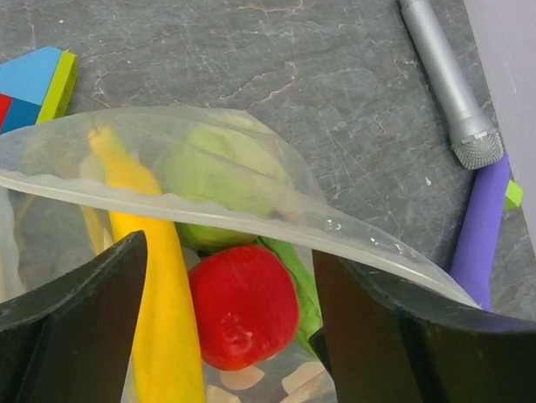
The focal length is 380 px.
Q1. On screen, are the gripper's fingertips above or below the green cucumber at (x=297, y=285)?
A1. In the photo, the gripper's fingertips are above the green cucumber at (x=297, y=285).

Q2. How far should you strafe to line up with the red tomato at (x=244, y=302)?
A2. Probably 0.007 m right.

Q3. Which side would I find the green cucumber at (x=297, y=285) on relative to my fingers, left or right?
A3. right

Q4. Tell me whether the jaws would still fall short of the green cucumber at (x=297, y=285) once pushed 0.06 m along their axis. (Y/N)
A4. N

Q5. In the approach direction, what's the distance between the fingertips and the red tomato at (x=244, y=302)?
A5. Looks like 0.011 m.

